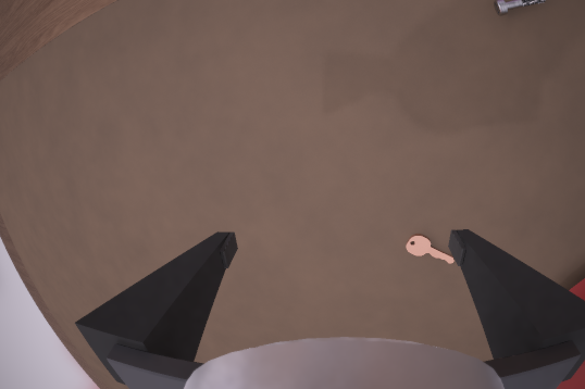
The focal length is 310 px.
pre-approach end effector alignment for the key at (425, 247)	6.9 cm right, 7.3 cm down
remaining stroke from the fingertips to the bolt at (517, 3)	8.7 cm
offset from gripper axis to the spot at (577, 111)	17.7 cm right, 4.9 cm up
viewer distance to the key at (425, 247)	24.4 cm
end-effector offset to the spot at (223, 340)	15.6 cm left, 26.4 cm down, 14.7 cm forward
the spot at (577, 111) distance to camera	18.0 cm
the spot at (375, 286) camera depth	27.3 cm
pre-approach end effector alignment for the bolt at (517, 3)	11.4 cm right, 11.7 cm up
